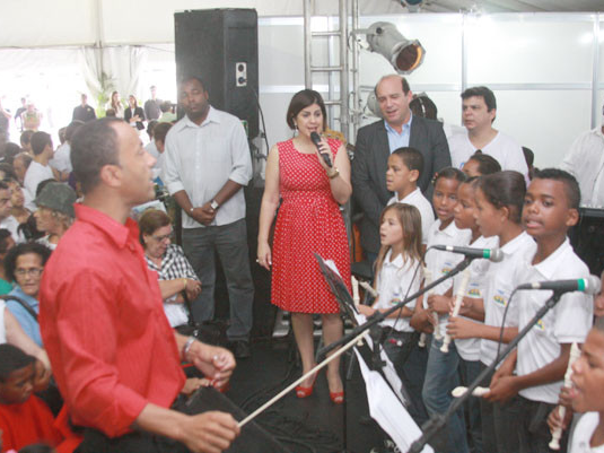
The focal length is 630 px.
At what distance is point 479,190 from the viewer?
2.38 meters

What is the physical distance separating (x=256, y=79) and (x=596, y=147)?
2594 millimetres

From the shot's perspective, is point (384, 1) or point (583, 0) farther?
point (384, 1)

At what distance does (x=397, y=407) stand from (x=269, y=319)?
3.20 metres

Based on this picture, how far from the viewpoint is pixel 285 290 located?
354 centimetres

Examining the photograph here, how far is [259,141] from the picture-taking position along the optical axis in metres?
5.32

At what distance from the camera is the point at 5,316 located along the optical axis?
2.54 m

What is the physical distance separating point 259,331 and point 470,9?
406 cm

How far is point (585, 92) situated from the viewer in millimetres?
6633

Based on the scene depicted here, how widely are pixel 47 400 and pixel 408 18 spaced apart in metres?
5.29

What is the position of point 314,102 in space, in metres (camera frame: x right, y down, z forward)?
(0.07, -0.67, 3.36)

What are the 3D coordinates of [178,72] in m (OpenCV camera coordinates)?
(-0.96, -1.19, 4.88)

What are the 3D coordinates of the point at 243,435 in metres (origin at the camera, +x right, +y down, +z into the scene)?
(-0.16, 0.58, 1.75)

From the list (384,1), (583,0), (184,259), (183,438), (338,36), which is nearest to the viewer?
(183,438)

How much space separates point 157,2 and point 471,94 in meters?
9.40

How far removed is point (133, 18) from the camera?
465 inches

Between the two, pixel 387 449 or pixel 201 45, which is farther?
pixel 201 45

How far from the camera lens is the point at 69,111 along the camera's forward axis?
13422 mm

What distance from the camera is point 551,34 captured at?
654 centimetres

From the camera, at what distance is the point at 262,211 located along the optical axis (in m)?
3.58

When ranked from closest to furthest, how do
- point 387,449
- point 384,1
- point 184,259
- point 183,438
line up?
1. point 183,438
2. point 387,449
3. point 184,259
4. point 384,1

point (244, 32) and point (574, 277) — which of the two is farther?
point (244, 32)

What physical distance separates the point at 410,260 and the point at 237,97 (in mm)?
2541
